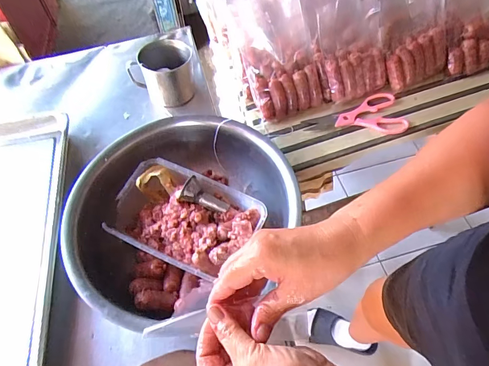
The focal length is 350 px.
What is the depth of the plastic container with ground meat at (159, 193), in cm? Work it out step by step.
Edges: (133, 172), (257, 230)
Physical span across the line of sight ~ 24.5 cm
Span in pixels = sqrt((257 - 133)**2 + (230 - 172)**2) = 137 px
Distance from the camera = focal length * physical span / span in pixels = 350 * 24.5 / 137 = 62.6 cm
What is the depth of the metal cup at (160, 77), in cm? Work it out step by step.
Edges: (127, 72), (193, 72)
Physical span across the line of sight ~ 15.5 cm
Span in pixels = 193 - 127 = 66 px
Distance from the camera = focal length * physical span / span in pixels = 350 * 15.5 / 66 = 82.2 cm
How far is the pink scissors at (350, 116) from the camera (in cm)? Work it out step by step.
Edges: (301, 122), (409, 122)
Physical span across the line of sight ~ 21.6 cm
Span in pixels = 409 - 301 = 108 px
Distance from the camera = focal length * physical span / span in pixels = 350 * 21.6 / 108 = 70.0 cm
